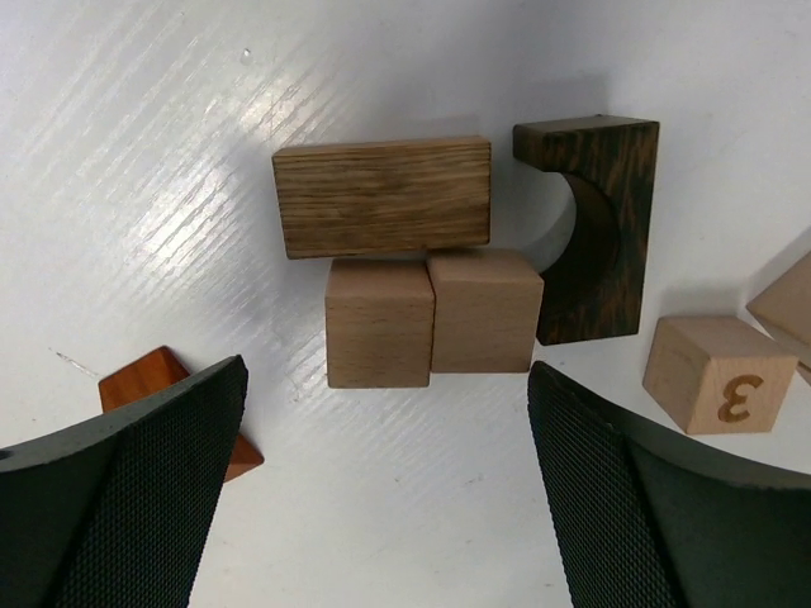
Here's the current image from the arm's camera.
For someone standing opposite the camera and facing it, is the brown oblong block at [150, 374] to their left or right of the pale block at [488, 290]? right
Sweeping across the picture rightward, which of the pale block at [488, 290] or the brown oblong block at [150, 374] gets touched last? the pale block
